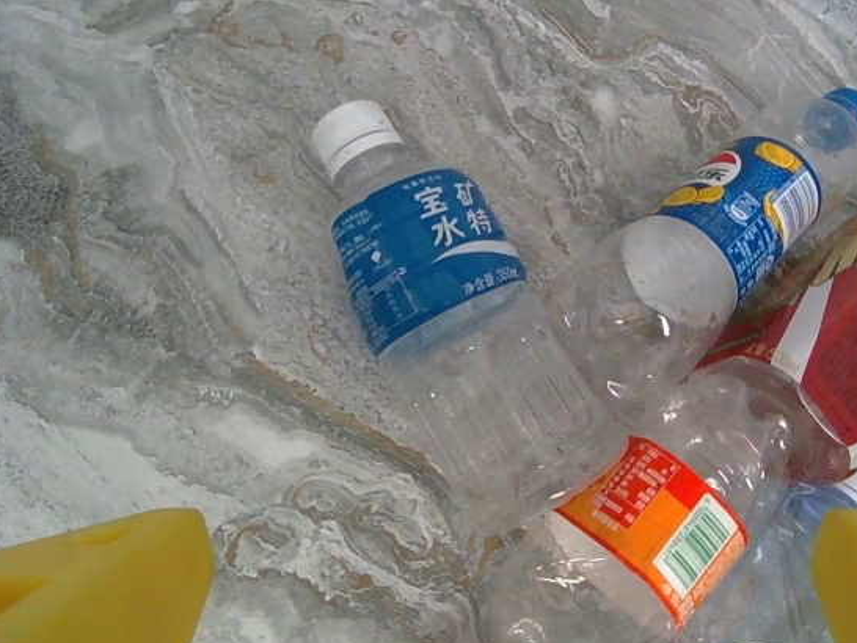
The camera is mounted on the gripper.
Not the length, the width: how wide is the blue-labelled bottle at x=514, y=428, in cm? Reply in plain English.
The blue-labelled bottle at x=514, y=428 is approximately 6.0 cm in width.

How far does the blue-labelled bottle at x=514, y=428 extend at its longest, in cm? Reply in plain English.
A ruler laid along the blue-labelled bottle at x=514, y=428 would read about 15.7 cm.

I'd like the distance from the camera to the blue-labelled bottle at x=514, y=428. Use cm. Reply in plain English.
The camera is separated from the blue-labelled bottle at x=514, y=428 by 19.7 cm.

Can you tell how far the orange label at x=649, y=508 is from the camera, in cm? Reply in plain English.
The camera is separated from the orange label at x=649, y=508 by 20.6 cm.

